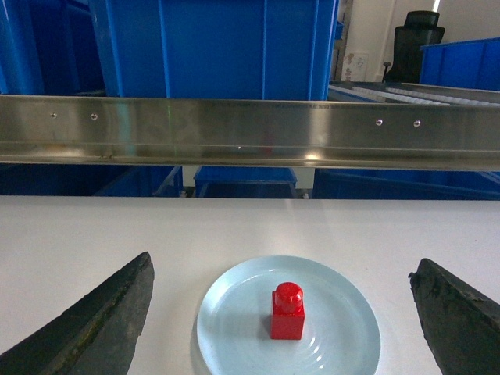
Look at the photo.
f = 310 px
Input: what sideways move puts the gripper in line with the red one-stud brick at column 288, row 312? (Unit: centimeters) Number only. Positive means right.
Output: +1.9
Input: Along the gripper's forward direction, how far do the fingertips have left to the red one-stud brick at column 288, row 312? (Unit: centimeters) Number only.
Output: 11.8
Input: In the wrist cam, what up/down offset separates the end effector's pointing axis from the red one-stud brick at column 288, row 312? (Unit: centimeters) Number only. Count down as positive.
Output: +17.0
